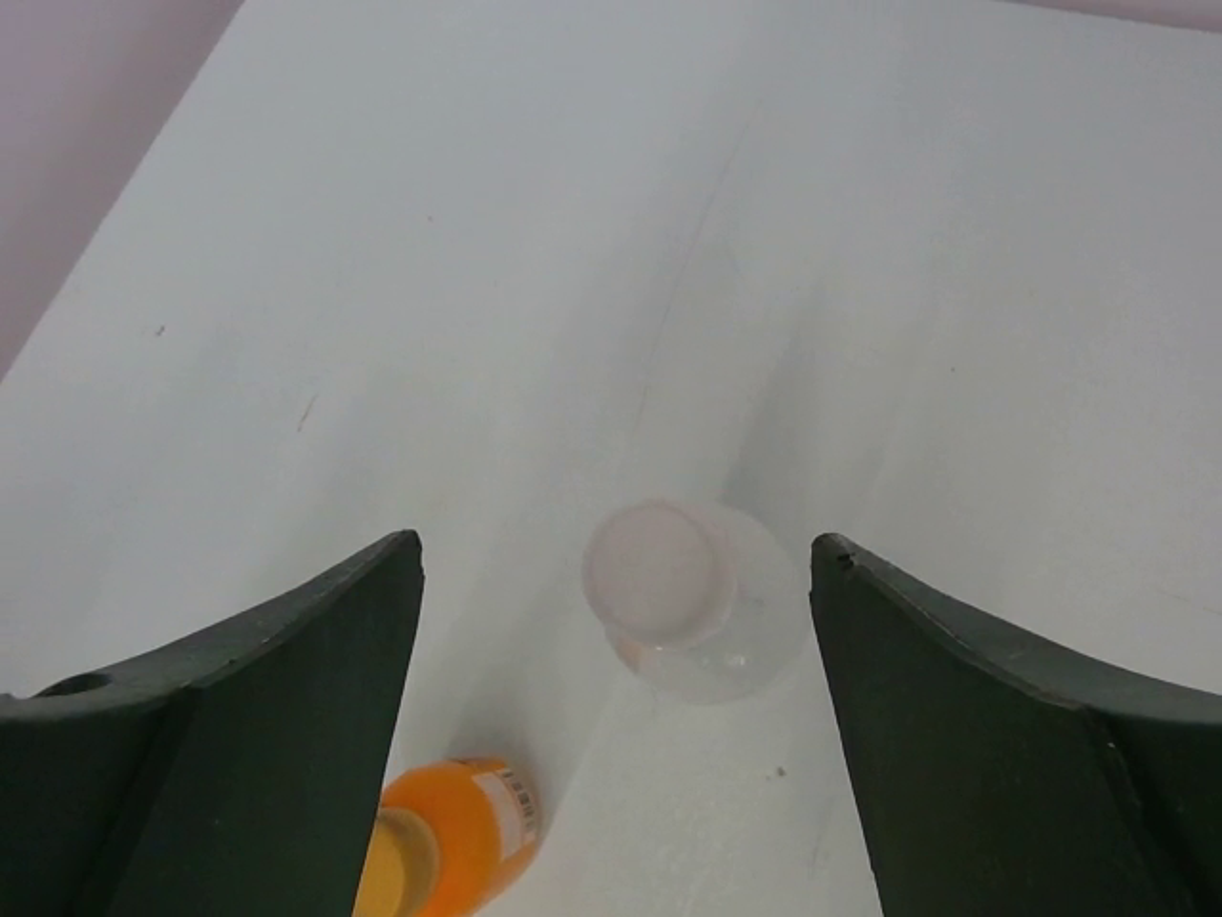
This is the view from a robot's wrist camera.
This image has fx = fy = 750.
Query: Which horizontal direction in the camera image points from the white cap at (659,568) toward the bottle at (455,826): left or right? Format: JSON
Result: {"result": "left"}
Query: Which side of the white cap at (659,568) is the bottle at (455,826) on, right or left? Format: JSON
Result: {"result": "left"}
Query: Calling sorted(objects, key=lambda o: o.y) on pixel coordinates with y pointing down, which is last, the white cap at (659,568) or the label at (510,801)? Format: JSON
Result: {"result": "the label"}
